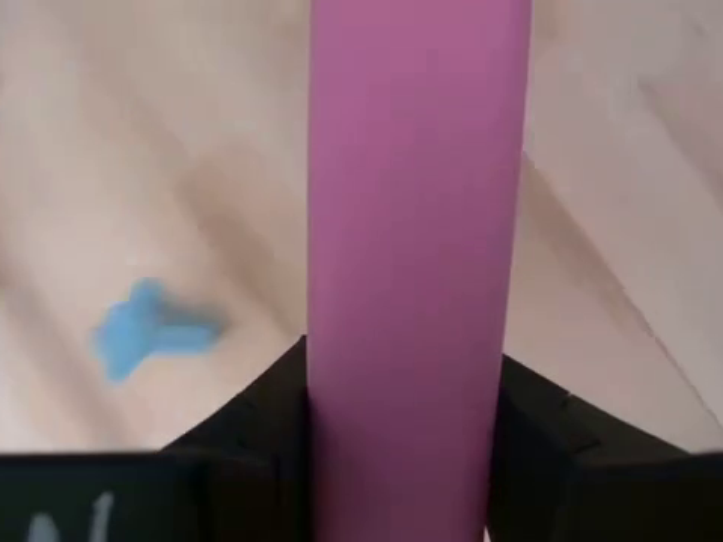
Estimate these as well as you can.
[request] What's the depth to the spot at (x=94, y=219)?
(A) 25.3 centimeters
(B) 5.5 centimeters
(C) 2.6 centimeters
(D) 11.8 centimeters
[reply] A
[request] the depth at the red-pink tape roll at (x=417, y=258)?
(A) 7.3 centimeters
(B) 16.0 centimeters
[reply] A
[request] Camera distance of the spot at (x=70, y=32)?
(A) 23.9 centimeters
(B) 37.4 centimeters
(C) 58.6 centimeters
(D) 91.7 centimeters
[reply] A
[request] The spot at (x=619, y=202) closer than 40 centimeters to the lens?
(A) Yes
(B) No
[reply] A
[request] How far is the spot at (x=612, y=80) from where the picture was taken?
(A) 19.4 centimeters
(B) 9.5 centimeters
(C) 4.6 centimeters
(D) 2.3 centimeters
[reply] A
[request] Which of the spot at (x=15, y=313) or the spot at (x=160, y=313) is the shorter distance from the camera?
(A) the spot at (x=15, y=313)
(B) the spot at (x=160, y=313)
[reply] B
